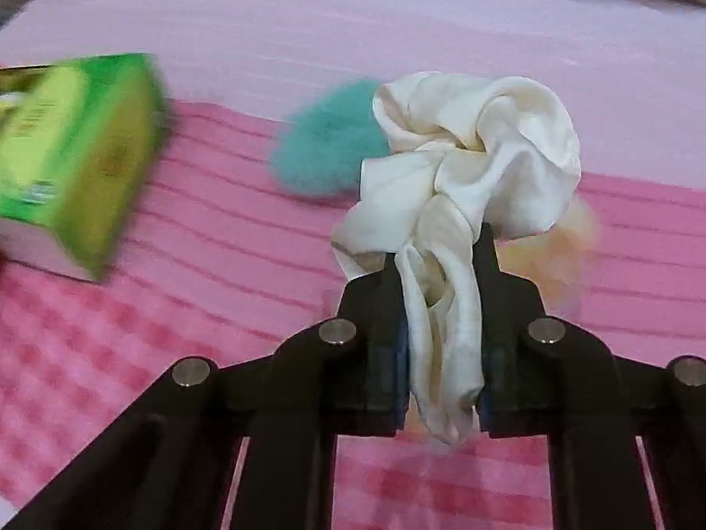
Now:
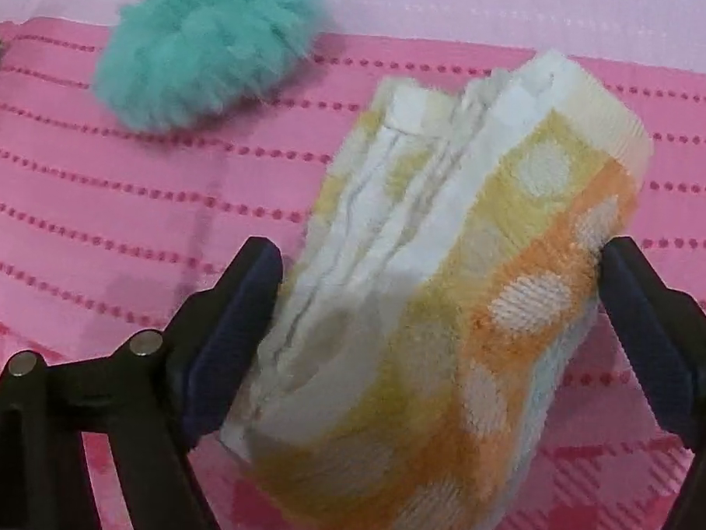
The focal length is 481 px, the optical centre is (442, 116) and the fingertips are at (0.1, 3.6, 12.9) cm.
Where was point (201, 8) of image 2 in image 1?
[346, 125]
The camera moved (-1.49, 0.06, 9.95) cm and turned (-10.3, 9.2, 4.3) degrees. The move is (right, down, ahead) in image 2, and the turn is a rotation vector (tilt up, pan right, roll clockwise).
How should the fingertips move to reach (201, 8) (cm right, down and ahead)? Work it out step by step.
Match in image 1: (346, 125)
Lens distortion: too large to triangulate
Estimated depth ≈ 13.7 cm
Right of the camera ≈ -7.7 cm
Down from the camera ≈ -3.4 cm
Offset = (right, down, depth) - fingertips = (-7.7, -3.4, 13.7) - (0.1, 3.6, 12.9) = (-7.8, -7.0, 0.8) cm
Between the fingers? no
